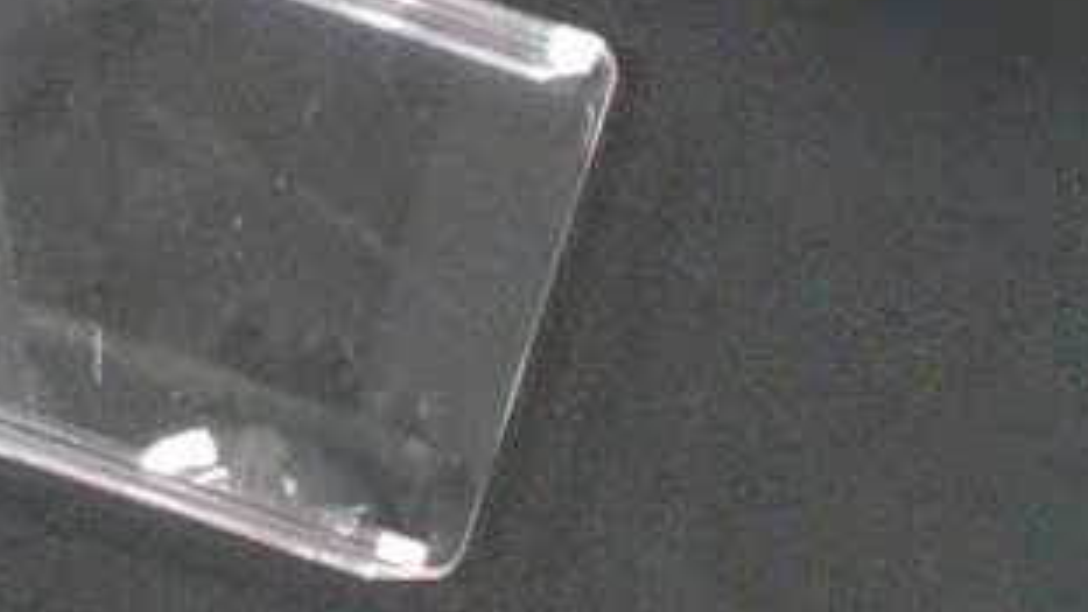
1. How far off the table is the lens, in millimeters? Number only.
301
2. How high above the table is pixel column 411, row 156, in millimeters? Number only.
0
